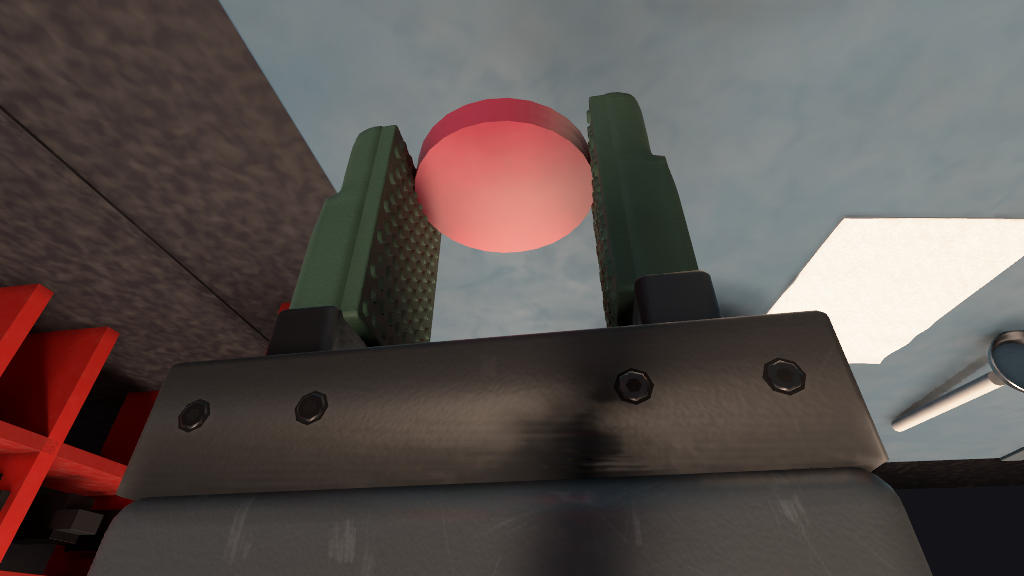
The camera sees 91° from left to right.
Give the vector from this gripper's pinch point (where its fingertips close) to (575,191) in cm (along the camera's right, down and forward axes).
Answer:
(1.7, 0.6, -0.5)

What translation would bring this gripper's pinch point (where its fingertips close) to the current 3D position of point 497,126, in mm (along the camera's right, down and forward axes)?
(-1, -5, -21)

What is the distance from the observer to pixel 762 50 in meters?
0.25

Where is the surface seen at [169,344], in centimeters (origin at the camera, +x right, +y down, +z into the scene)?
(-145.7, 24.0, 213.9)

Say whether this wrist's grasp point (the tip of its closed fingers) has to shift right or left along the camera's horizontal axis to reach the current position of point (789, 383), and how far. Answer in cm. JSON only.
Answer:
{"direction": "right", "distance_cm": 3.5}

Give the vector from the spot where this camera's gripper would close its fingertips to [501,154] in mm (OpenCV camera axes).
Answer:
(-1, -1, -15)

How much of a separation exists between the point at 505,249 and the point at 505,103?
0.141 feet

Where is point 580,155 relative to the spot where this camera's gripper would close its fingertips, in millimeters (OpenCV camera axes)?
(17, -1, -15)

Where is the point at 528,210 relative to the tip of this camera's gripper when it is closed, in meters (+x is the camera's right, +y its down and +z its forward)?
(0.006, 0.010, 0.000)

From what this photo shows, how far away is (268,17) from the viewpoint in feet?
0.79

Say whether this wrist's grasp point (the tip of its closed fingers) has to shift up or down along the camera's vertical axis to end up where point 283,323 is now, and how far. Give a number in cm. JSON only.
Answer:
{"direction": "down", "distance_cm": 3.5}

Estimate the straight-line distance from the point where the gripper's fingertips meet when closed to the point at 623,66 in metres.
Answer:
0.17

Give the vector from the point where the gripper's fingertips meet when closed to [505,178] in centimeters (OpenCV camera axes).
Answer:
(0.0, 0.3, -0.9)

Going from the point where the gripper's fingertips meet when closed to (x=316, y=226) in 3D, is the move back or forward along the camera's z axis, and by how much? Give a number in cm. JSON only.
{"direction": "back", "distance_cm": 2.8}

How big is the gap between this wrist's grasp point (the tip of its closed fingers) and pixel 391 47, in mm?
165

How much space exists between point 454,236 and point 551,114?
0.140 ft

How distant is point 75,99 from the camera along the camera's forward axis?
1168 mm

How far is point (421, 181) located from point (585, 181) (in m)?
0.04

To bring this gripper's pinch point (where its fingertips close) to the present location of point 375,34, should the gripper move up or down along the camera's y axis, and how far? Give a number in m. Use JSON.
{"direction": "up", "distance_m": 0.095}

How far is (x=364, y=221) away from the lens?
99 mm
